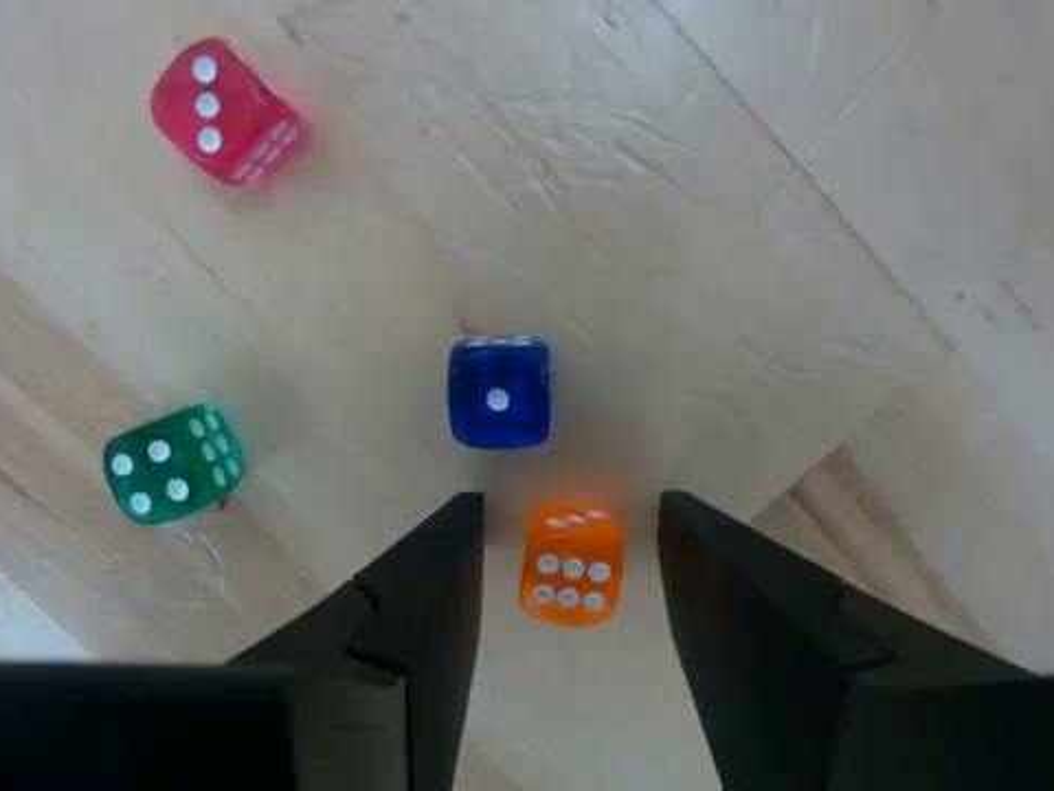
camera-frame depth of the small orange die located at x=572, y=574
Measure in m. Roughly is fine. About 0.10 m
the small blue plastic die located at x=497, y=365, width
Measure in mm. About 13 mm
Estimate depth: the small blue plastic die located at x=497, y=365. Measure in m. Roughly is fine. About 0.10 m
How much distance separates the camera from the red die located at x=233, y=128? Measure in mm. About 89 mm
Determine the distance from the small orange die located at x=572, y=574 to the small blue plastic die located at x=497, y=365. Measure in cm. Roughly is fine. About 3 cm
